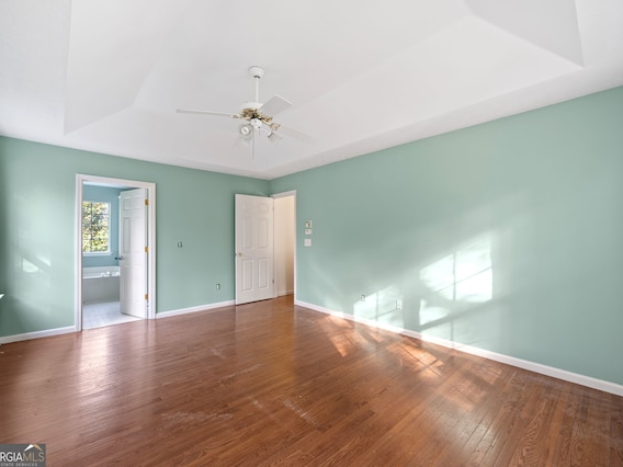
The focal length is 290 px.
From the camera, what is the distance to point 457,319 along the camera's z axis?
3.38 meters

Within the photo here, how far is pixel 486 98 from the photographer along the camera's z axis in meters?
2.65

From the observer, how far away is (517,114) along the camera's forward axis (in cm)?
293

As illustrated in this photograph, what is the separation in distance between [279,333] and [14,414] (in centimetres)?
251

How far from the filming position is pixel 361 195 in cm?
457

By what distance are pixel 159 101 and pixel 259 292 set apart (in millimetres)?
3908

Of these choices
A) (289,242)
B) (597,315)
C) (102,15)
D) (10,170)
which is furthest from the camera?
(289,242)

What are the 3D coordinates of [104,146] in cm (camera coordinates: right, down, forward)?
(-286, -121, 423)

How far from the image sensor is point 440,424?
2.08 m

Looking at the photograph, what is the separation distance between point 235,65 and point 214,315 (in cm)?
391

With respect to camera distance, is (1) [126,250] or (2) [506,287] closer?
(2) [506,287]

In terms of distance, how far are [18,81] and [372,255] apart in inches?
163

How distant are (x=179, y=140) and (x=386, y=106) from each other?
3.06 meters

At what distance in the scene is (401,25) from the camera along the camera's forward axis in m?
2.20

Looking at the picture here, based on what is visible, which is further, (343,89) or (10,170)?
(10,170)

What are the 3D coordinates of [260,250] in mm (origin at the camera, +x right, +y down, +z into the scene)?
(-1049, 357, 6189)

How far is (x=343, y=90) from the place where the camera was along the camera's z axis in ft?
10.3

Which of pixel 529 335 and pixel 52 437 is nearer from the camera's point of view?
pixel 52 437

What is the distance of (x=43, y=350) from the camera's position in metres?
3.63

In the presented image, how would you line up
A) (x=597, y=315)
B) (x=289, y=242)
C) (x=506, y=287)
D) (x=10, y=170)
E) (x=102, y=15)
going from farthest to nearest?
(x=289, y=242) > (x=10, y=170) > (x=506, y=287) > (x=597, y=315) > (x=102, y=15)

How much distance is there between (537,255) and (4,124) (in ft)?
19.4

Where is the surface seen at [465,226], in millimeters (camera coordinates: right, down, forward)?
(1804, -82, 3315)

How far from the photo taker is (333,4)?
202 cm
